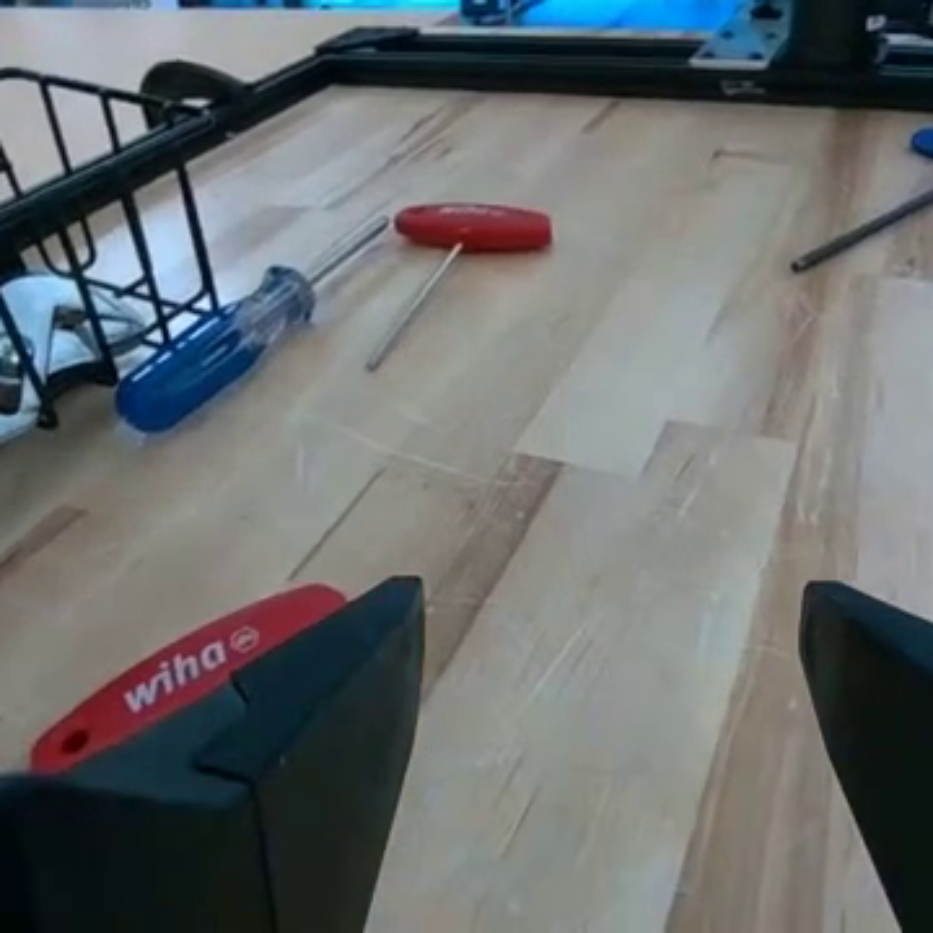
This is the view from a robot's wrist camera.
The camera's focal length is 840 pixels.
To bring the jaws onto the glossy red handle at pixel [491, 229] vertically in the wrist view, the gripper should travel 29 mm up.
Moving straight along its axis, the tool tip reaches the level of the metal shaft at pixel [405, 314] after 262 mm.
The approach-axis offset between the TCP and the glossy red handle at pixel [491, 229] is 315 mm.
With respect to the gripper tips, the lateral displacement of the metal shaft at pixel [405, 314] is 67 mm left.
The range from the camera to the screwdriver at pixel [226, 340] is 322 mm.
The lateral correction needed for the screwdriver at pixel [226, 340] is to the left.
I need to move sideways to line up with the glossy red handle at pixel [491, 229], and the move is 33 mm left.
